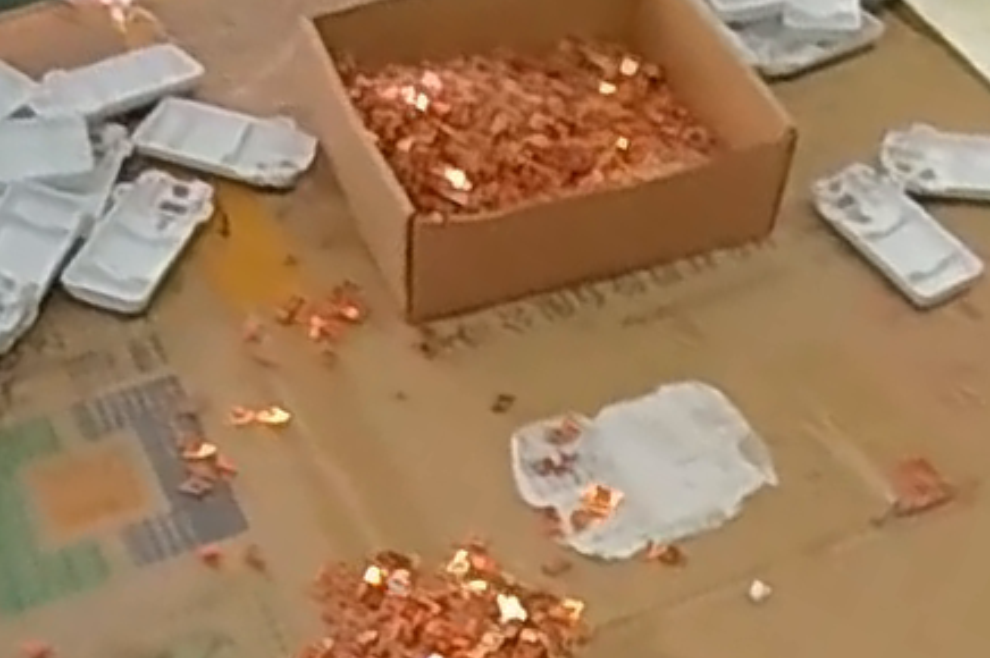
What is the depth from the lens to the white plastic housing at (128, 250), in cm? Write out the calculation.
Edge pixels: (182, 175), (93, 307)
Actual span across the view ≈ 8.2 cm
Span in the image = √((182 − 93)² + (307 − 175)²) = 159 px
Focal length ≈ 1480 px
Distance from the camera = focal length × actual span ÷ span in the image = 1480 × 8.2 ÷ 159 = 76.3 cm
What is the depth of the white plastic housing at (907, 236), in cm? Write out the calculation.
Edge pixels: (832, 174), (961, 294)
Actual span across the view ≈ 9.3 cm
Span in the image = √((961 − 832)² + (294 − 174)²) = 176 px
Distance from the camera = focal length × actual span ÷ span in the image = 1480 × 9.3 ÷ 176 = 78.2 cm
